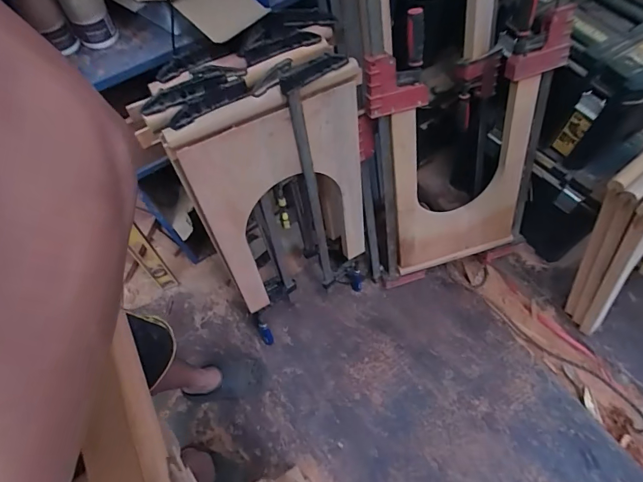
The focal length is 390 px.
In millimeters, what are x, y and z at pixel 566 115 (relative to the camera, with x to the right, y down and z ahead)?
(630, -323, 1004)

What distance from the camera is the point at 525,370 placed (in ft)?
3.890

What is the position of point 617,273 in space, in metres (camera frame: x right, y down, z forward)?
(0.783, 0.085, 1.034)

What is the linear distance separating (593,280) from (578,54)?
604mm

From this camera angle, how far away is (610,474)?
1066 millimetres

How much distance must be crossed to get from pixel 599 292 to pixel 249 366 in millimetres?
1038

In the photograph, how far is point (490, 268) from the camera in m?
1.423

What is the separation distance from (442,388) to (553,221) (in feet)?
2.112

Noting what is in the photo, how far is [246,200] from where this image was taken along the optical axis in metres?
0.829

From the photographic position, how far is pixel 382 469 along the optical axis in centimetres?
106.4

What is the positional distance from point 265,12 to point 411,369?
100.6 centimetres

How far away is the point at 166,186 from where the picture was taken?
1148 millimetres

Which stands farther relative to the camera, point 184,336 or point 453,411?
point 184,336

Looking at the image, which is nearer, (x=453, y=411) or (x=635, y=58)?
(x=635, y=58)

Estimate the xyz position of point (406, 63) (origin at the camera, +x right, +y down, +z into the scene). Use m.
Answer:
(0.186, -0.388, 0.852)

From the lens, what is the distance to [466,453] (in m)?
1.075

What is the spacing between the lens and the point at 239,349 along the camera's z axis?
120.8 centimetres

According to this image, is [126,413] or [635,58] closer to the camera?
[126,413]

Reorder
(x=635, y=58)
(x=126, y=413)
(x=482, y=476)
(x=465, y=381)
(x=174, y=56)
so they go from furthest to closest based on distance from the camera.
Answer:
1. (x=465, y=381)
2. (x=482, y=476)
3. (x=635, y=58)
4. (x=174, y=56)
5. (x=126, y=413)

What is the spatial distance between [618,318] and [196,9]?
1.496 meters

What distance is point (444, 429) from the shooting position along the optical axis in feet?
3.627

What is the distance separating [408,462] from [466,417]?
0.208 metres

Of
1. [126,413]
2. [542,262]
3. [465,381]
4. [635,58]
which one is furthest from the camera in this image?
[542,262]
